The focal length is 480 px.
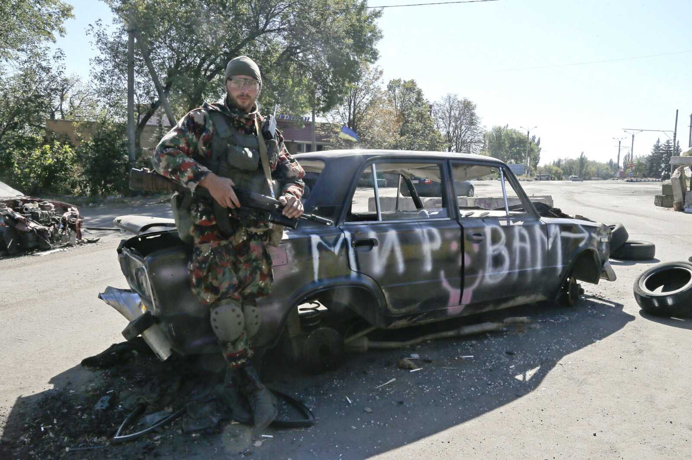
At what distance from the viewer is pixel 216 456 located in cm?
237

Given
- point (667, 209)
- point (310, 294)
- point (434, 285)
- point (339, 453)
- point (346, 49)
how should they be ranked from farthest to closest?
point (346, 49)
point (667, 209)
point (434, 285)
point (310, 294)
point (339, 453)

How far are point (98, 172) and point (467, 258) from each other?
18.6 metres

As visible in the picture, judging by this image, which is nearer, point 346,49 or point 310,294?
point 310,294

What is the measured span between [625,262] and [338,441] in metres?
6.56

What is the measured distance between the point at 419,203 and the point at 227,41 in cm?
1757

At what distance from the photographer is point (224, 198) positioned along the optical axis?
8.05 feet

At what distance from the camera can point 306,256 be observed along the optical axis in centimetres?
295

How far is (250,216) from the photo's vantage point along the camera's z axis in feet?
8.68

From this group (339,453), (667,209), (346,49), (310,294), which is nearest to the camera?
(339,453)

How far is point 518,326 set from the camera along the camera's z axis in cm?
433

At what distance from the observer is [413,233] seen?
3.43 meters

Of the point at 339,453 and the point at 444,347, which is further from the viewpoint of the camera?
the point at 444,347

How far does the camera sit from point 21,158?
1947 centimetres

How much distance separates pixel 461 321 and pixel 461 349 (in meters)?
0.59

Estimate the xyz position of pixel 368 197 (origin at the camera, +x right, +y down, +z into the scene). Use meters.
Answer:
(0.17, -0.24, 3.52)

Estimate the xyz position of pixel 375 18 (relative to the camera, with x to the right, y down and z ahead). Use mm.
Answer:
(1548, -11123, 25391)

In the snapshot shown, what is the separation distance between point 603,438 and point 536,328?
1754mm

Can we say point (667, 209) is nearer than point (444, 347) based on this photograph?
No

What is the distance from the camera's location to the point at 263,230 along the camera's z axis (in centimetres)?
269

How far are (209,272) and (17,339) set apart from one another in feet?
8.38

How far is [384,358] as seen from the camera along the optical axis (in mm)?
3656

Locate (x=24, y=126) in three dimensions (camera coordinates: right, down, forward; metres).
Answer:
(-14.64, -4.69, 22.00)
